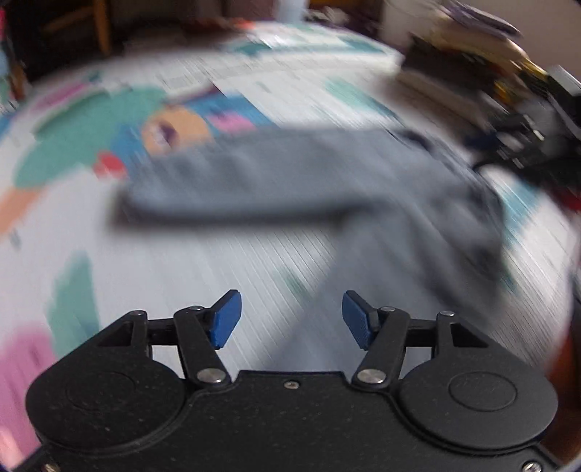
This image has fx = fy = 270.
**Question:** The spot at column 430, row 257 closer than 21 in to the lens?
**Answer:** Yes

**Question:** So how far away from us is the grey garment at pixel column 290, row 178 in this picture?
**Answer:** About 12 in

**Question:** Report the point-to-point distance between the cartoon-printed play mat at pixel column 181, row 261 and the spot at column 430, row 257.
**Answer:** About 10 in

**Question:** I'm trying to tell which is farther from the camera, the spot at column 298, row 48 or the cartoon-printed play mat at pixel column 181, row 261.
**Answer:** The spot at column 298, row 48

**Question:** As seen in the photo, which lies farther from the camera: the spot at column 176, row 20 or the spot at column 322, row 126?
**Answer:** The spot at column 176, row 20

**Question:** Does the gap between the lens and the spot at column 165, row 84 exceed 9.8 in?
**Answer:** Yes

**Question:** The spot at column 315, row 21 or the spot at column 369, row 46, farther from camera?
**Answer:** The spot at column 315, row 21

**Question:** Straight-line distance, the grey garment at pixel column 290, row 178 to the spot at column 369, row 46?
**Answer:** About 40 in

